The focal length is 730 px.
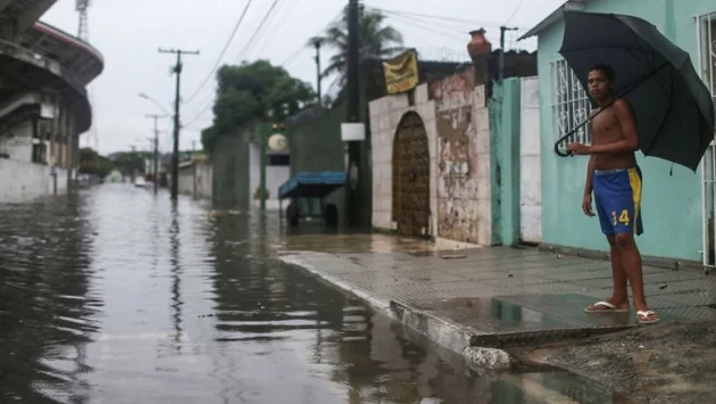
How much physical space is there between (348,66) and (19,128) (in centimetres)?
5860

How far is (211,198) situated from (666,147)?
5102cm

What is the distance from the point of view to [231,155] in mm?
46188

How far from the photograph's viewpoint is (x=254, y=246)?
14.5 metres

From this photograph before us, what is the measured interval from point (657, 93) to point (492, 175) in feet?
20.7

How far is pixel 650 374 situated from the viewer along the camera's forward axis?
440 centimetres

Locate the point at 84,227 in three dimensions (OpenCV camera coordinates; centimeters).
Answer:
(-743, 68, 1994)

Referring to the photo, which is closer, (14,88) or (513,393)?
(513,393)

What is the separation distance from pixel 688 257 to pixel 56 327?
263 inches

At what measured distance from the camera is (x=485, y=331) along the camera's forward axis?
537 centimetres

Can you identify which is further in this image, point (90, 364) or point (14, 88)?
point (14, 88)

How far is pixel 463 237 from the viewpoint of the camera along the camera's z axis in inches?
526

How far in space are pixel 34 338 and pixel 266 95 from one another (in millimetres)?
49557

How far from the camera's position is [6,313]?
7012 millimetres

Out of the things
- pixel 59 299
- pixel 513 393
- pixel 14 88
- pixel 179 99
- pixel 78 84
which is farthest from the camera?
pixel 78 84

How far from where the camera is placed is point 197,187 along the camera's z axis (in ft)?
232

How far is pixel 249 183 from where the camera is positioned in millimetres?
38875

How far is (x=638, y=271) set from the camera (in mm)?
5641

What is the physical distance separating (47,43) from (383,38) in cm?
4144

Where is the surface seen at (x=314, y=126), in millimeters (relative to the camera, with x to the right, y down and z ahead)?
(-1582, -2711, 26500)

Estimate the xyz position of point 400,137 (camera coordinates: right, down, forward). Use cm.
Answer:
(97, -147, 1669)

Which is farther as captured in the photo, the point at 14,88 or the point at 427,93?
the point at 14,88

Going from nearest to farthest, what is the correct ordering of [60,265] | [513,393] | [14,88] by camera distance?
[513,393] < [60,265] < [14,88]
